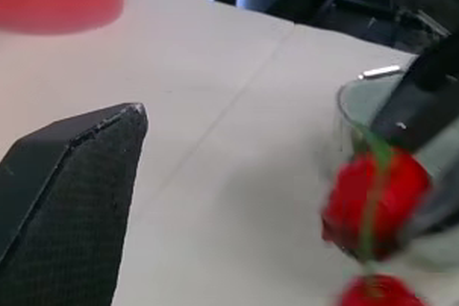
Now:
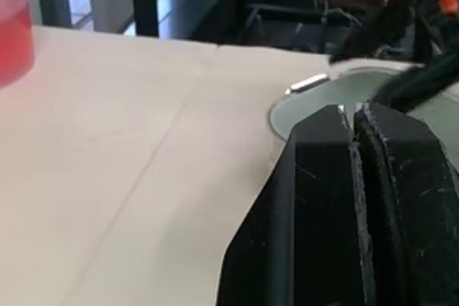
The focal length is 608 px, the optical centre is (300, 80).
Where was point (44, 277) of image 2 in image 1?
hidden
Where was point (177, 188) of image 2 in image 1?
[239, 149]
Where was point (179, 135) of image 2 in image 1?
[247, 101]
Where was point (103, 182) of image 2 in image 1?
[172, 132]
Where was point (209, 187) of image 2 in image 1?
[269, 153]
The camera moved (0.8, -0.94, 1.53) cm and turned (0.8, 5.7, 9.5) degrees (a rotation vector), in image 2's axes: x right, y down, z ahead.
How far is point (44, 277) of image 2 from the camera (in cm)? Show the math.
In image 1: hidden, so can't triangulate
Estimated depth ≈ 38.5 cm
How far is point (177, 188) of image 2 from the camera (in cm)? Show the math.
In image 1: (239, 149)
Lens distortion: small
With the camera's turn undone = (239, 149) rotated by (-0.8, -5.7, -9.5) degrees = (190, 173)
Disparity in y = 173 - 188 = -15 px
Pixels from centre = 173 - 80 = 93 px
Depth = (focal length * move down - pixels from centre * move ahead) / disparity = (608 * (-0.94) - 93 * 1.53) / (-15) = (-571.52 - 142.29) / (-15) = -713.81 / (-15) = 47.6 cm
